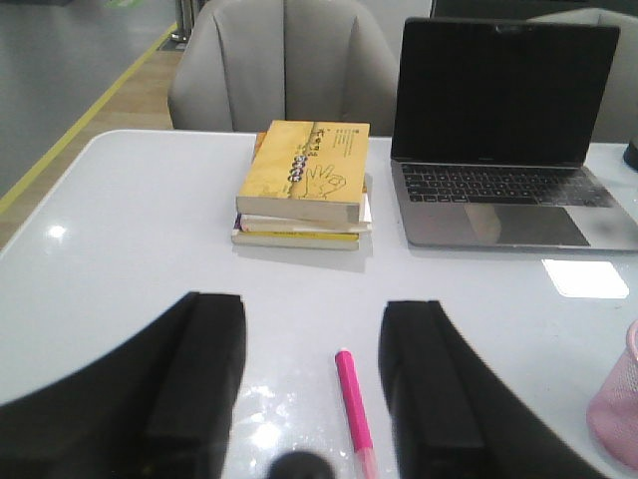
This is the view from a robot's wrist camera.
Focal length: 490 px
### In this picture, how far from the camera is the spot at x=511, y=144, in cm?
74.6

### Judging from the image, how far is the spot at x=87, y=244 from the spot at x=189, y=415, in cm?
56.4

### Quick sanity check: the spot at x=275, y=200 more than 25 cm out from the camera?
Yes

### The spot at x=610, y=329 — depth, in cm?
50.1

